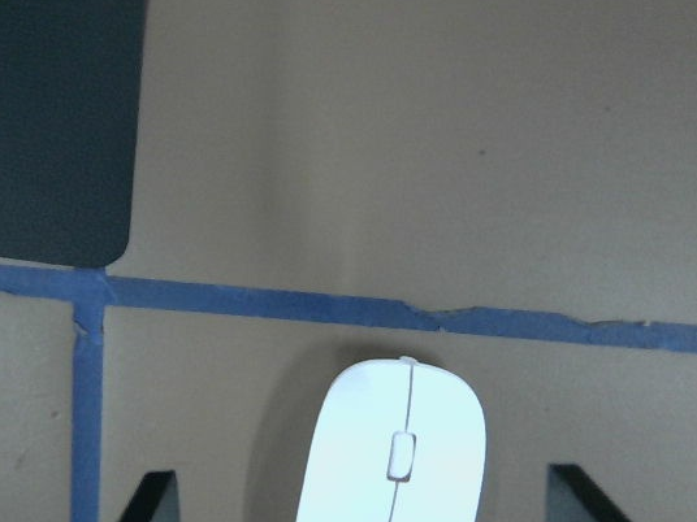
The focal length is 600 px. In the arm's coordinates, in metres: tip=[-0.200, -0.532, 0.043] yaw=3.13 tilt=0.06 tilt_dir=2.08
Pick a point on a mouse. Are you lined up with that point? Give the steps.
Mouse: at (393, 481)
Going straight down, the gripper lands at: (347, 429)
Offset right in the image: about 0.015 m
Offset up in the image: about -0.018 m
Image right, in the arm's axes = (cos(yaw), sin(yaw)) = (cos(3.13), sin(3.13)) = (-1.000, 0.012)
Image up, in the arm's axes = (-sin(yaw), cos(yaw)) = (-0.012, -1.000)
Move = offset right * image right + offset up * image up = 0.015 * (-1.000, 0.012) + (-0.018) * (-0.012, -1.000) = (-0.015, 0.018) m
New position = tip + move = (-0.200, -0.532) + (-0.015, 0.018) = (-0.215, -0.514) m
Length of the move = sqrt((-0.015)^2 + 0.018^2) = 0.023 m
Lined up (within 0.02 m)? 0.023 >= 0.02, so no
